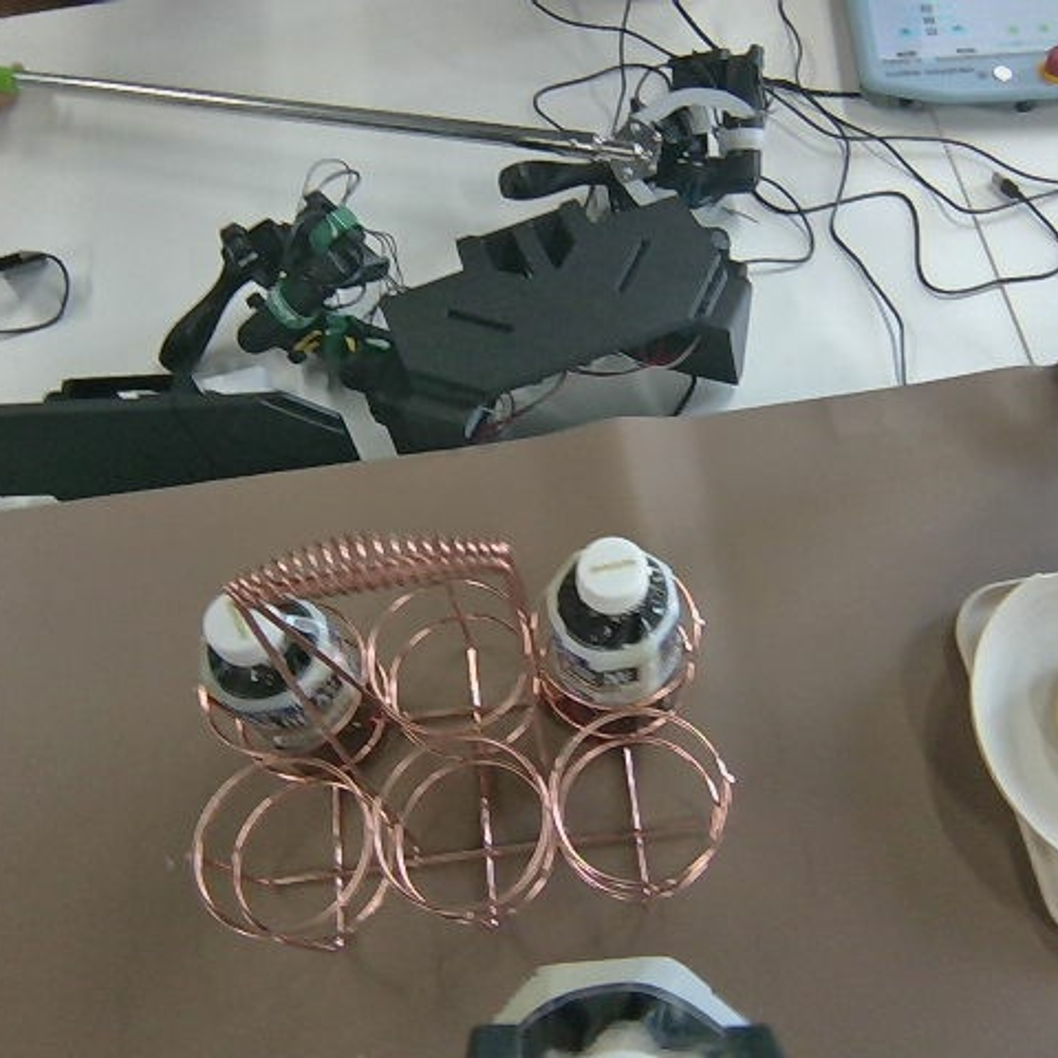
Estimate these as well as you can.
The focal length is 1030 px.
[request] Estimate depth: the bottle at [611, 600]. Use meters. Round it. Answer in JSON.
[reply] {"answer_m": 0.44}
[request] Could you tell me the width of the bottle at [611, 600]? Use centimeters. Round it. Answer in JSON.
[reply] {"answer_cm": 6}
